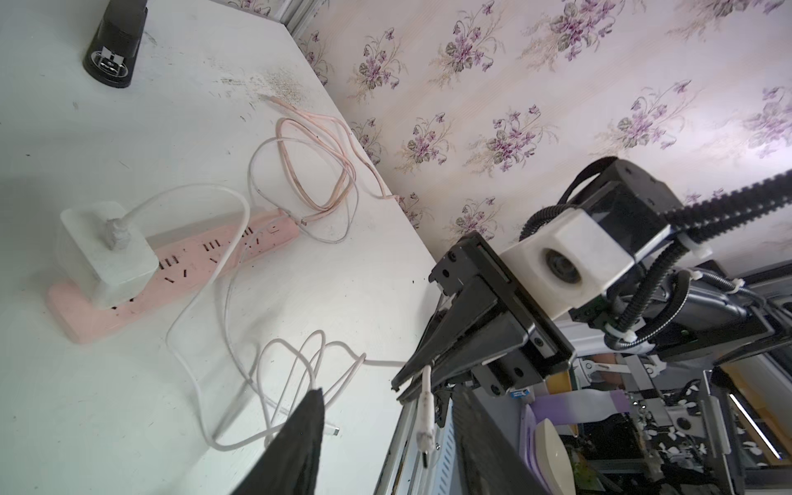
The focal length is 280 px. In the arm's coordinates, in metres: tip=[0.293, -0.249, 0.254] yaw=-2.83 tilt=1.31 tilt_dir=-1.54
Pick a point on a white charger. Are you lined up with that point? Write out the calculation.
White charger: at (108, 256)
Going straight down, the gripper lands at: (170, 459)
Error right in the image: about -0.102 m
Error up in the image: about 0.088 m
Image right, in the arm's axes = (cos(yaw), sin(yaw)) = (cos(-2.83), sin(-2.83)) = (-0.952, -0.307)
Image up, in the arm's axes = (-sin(yaw), cos(yaw)) = (0.307, -0.952)
Move = error right * image right + error up * image up = -0.102 * (-0.952, -0.307) + 0.088 * (0.307, -0.952) = (0.124, -0.052) m
Target = tip + move = (0.293, -0.249) + (0.124, -0.052) = (0.417, -0.301) m
Distance to move = sqrt(0.124^2 + (-0.052)^2) = 0.134 m
Lined up (within 0.02 m)? 0.134 >= 0.02, so no
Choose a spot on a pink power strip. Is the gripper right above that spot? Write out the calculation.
Pink power strip: at (205, 260)
Going straight down, the gripper lands at: (170, 459)
Error right in the image: about -0.046 m (measured in the arm's xy plane; from this camera angle, the point appears right of the landing spot)
Error up in the image: about 0.146 m
Image right, in the arm's axes = (cos(yaw), sin(yaw)) = (cos(-2.83), sin(-2.83)) = (-0.952, -0.307)
Image up, in the arm's axes = (-sin(yaw), cos(yaw)) = (0.307, -0.952)
Move = error right * image right + error up * image up = -0.046 * (-0.952, -0.307) + 0.146 * (0.307, -0.952) = (0.089, -0.125) m
Target = tip + move = (0.293, -0.249) + (0.089, -0.125) = (0.382, -0.374) m
Distance to move = sqrt(0.089^2 + (-0.125)^2) = 0.153 m
Lined up (within 0.02 m)? 0.153 >= 0.02, so no
